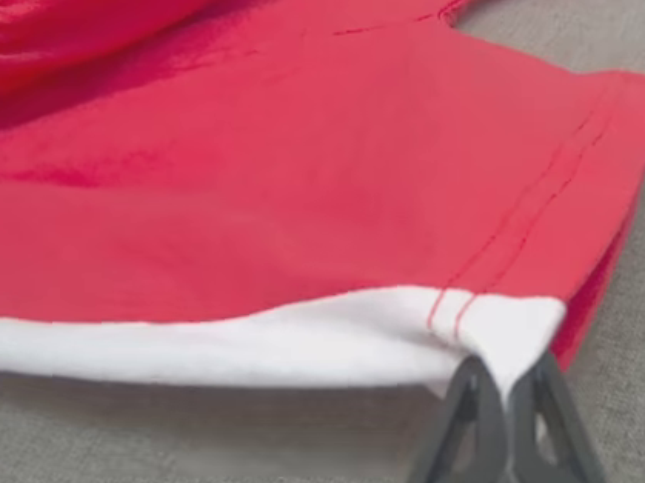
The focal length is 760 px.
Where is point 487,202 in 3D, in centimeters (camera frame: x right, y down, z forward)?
(3.7, -0.9, 17.2)

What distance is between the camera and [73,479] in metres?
0.195

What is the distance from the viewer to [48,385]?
21.8 centimetres

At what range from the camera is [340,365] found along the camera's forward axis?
12.6 cm

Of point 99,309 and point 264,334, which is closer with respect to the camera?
point 264,334

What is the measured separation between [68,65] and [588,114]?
0.177 m

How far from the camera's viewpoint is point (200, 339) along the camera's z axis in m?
0.146

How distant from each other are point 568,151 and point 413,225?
45mm

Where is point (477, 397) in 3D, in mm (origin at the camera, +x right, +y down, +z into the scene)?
(19, 19, 90)

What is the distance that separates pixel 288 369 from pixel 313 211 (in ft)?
0.228

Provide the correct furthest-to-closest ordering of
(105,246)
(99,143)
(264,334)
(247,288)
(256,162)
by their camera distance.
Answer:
(99,143) → (256,162) → (105,246) → (247,288) → (264,334)

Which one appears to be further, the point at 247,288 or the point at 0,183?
the point at 0,183

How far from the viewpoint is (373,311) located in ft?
0.398

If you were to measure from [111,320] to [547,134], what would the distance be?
4.43 inches

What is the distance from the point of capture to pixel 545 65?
220 millimetres

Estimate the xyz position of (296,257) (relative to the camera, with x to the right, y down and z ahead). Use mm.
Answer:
(-5, 4, 174)

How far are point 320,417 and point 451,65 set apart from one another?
0.109 meters

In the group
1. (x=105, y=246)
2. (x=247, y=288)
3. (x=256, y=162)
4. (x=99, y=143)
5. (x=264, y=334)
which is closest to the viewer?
(x=264, y=334)

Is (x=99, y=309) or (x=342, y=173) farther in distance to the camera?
(x=342, y=173)

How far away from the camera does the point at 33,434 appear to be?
8.21 inches

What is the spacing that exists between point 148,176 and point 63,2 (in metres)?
0.078

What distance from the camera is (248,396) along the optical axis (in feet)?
0.625

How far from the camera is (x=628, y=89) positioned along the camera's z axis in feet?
0.672
